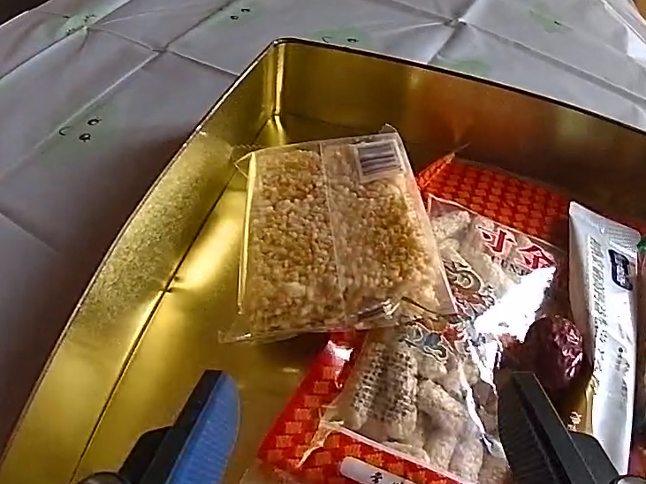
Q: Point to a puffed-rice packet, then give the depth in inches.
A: (334, 238), 8.3 inches
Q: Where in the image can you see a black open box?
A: I'd need a view that shows the black open box, and this one doesn't.
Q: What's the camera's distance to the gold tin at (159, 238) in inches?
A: Maybe 8.1 inches.
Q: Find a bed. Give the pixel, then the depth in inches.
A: I can't find the bed in this picture.
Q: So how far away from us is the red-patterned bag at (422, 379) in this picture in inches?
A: Somewhere near 7.7 inches.
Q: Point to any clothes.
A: I don't see any clothes in this image.
